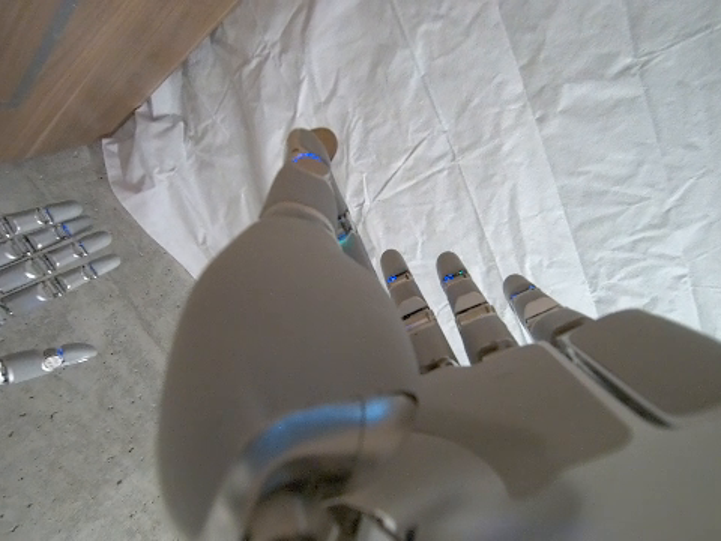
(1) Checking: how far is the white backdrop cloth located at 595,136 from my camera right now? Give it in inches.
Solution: 18.4
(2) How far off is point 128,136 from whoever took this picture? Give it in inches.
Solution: 29.6
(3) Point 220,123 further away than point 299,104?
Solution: Yep.
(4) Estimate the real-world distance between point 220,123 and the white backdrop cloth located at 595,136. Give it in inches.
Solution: 26.0
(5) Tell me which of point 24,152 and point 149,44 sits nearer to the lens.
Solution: point 149,44
